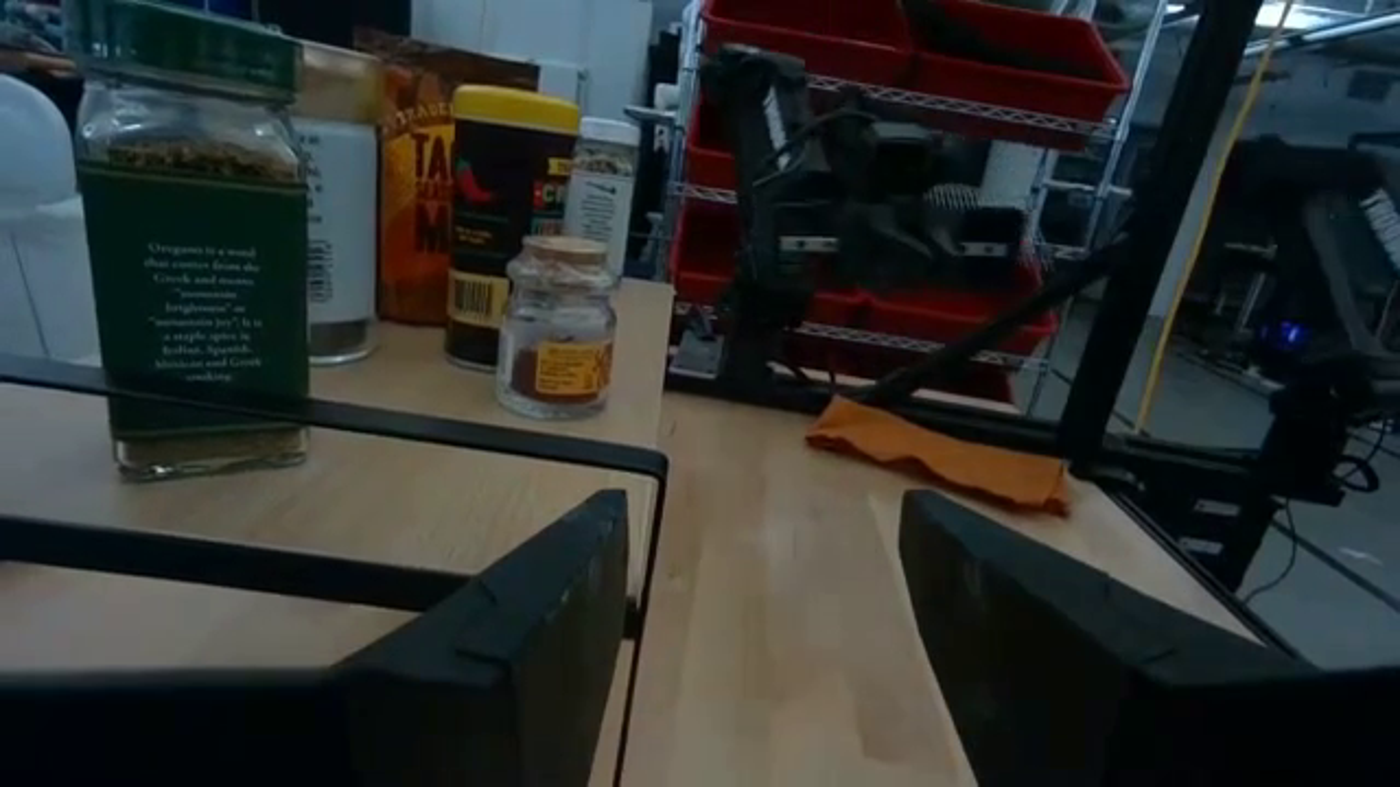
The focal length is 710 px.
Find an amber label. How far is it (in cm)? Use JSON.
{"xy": [572, 363], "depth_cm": 24.7}
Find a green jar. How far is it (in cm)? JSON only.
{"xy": [191, 173], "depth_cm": 16.0}
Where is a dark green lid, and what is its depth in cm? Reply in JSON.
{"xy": [235, 47], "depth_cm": 15.9}
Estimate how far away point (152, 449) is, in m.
0.175
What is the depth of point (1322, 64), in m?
4.538
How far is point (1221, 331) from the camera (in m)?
4.307
